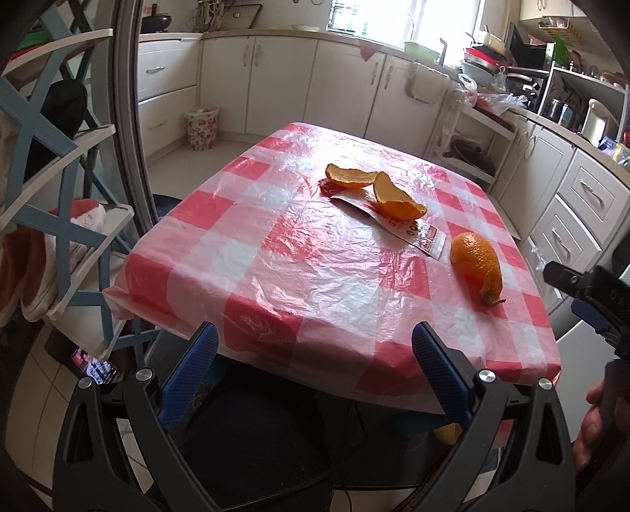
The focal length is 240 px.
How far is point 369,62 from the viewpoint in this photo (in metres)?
0.946

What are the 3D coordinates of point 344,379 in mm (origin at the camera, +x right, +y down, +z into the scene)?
(23, 94, 166)

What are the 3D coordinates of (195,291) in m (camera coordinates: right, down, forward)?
(-0.087, 0.026, 0.164)

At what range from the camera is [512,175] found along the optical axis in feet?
2.754

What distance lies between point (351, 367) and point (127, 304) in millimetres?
204

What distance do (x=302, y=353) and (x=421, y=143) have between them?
1.382 metres

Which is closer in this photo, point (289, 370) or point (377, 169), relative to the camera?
point (289, 370)

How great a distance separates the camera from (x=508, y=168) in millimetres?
864

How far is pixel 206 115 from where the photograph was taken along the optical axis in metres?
1.154

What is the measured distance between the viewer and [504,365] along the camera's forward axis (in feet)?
0.502

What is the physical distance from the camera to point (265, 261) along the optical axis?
0.201m

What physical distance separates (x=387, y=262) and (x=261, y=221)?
13.2cm

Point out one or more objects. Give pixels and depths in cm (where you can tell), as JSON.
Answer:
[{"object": "printed paper wrapper", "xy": [417, 236], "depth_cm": 27.0}, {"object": "stem", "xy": [495, 302], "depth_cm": 20.6}, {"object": "red-and-white checked table", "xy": [276, 252], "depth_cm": 21.1}, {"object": "blue rack", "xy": [51, 221]}]

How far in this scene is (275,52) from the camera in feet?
3.233

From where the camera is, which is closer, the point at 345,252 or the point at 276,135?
the point at 345,252

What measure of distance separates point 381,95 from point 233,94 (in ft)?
2.871

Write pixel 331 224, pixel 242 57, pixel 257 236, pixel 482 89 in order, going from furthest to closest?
pixel 242 57
pixel 482 89
pixel 331 224
pixel 257 236

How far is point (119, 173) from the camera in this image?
1.269ft
